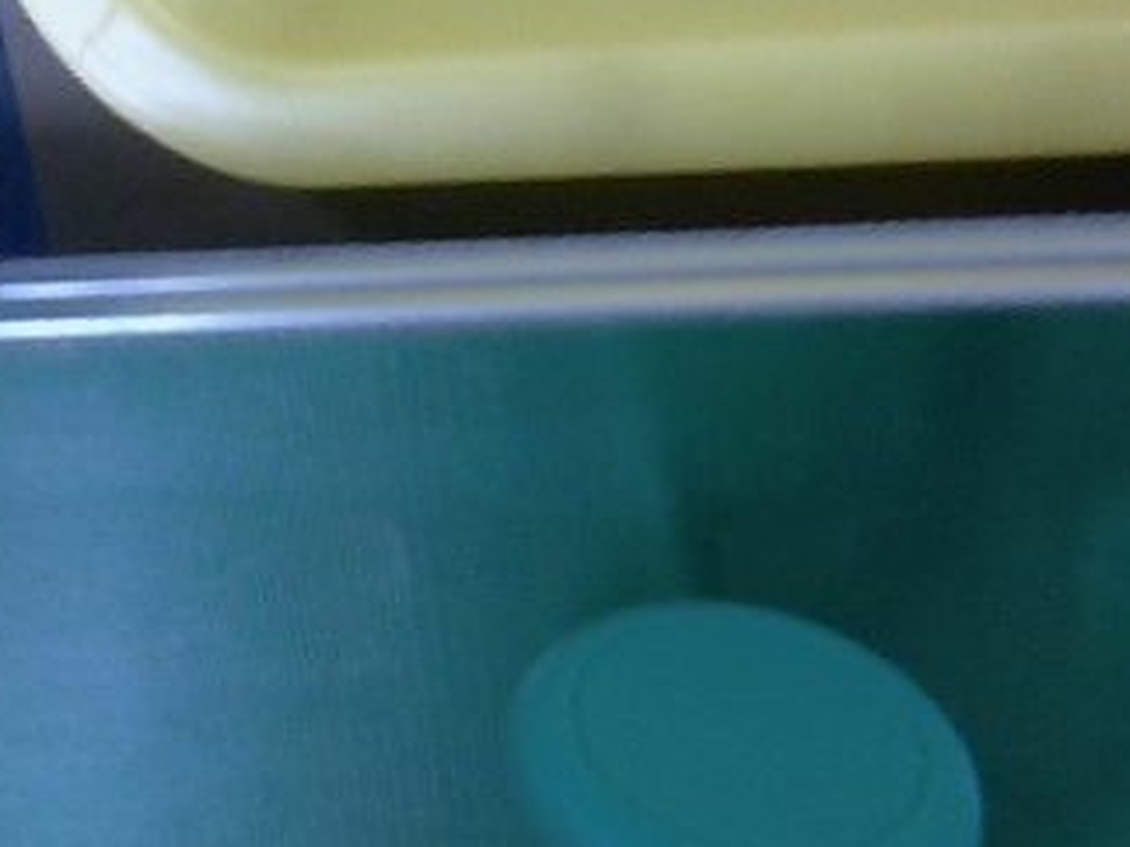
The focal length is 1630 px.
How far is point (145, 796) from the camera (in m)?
0.179
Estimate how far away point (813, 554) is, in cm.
15.6
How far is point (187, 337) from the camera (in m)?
0.157
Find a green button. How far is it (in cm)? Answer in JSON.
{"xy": [736, 775], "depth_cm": 14.1}
